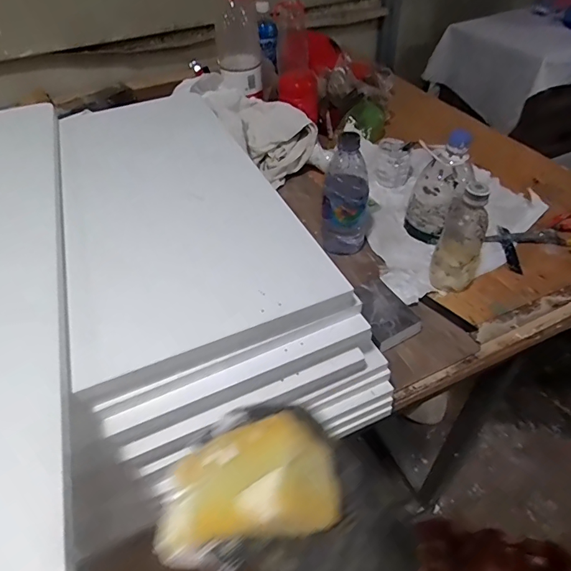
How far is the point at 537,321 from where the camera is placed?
58.1cm

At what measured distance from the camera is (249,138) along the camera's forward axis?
816 millimetres

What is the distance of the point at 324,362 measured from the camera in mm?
428

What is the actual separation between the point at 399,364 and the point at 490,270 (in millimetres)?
233

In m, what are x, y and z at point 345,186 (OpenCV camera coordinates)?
(0.086, -0.142, 0.610)

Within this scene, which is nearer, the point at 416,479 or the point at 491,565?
the point at 491,565

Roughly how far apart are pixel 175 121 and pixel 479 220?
467mm

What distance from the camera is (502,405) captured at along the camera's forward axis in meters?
1.323

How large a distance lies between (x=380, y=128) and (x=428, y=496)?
3.213 feet

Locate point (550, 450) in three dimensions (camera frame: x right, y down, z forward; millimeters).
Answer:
(770, 479, 1237)

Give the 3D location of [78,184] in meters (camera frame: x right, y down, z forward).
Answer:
(-0.263, -0.128, 0.540)

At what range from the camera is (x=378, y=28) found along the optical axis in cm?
154.1

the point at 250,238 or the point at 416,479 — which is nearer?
the point at 250,238

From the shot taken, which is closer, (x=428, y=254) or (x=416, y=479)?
(x=428, y=254)

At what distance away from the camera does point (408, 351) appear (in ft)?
1.817

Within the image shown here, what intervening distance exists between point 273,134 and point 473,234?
454 mm

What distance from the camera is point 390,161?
781 mm

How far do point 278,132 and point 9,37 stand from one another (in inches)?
30.31

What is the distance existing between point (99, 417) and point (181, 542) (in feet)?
0.579

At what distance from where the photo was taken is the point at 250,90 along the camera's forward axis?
88.3 centimetres

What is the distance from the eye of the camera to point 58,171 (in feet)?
1.805

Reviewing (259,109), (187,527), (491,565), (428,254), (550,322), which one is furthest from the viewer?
(259,109)

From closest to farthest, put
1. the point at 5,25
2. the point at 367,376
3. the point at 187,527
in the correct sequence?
1. the point at 187,527
2. the point at 367,376
3. the point at 5,25
